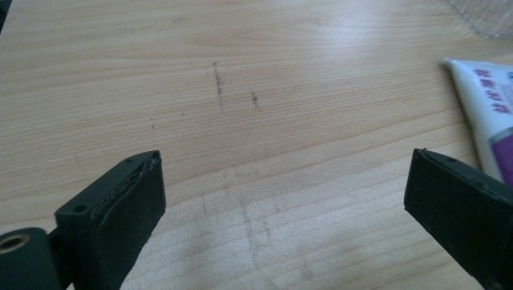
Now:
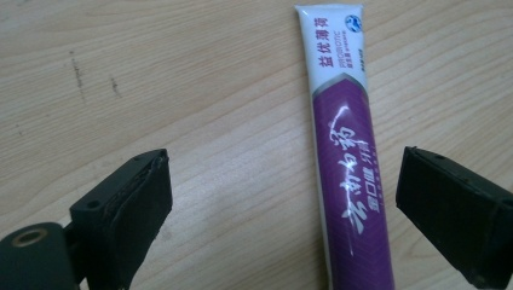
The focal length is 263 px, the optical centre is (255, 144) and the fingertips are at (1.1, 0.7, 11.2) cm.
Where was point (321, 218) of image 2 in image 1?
out of view
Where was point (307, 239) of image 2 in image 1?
out of view
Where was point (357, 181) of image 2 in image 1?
out of view
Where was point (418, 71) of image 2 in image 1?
out of view
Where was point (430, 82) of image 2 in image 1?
out of view
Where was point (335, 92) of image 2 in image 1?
out of view
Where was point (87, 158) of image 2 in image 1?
[219, 165]
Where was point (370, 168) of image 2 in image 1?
out of view
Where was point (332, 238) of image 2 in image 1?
out of view
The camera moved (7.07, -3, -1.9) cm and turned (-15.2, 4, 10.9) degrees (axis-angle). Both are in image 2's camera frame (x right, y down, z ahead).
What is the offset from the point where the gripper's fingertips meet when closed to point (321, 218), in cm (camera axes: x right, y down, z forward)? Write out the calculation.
In image 1: out of view, so can't triangulate
Depth: about 13.7 cm
Right of the camera = (x - centre x) * depth / focal length = (321 - 255) * 13.7 / 263 = 3.4 cm
Down from the camera = (y - centre y) * depth / focal length = (218 - 144) * 13.7 / 263 = 3.9 cm
Offset = (right, down, depth) - fingertips = (3.4, 3.9, 13.7) - (1.1, 0.7, 11.2) = (2.3, 3.2, 2.5) cm
Between the fingers? no
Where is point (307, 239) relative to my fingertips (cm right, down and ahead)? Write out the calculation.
In image 1: out of view, so can't triangulate
Depth: about 14.4 cm
Right of the camera = (x - centre x) * depth / focal length = (307 - 255) * 14.4 / 263 = 2.8 cm
Down from the camera = (y - centre y) * depth / focal length = (239 - 144) * 14.4 / 263 = 5.2 cm
Offset = (right, down, depth) - fingertips = (2.8, 5.2, 14.4) - (1.1, 0.7, 11.2) = (1.7, 4.5, 3.2) cm
Between the fingers? no
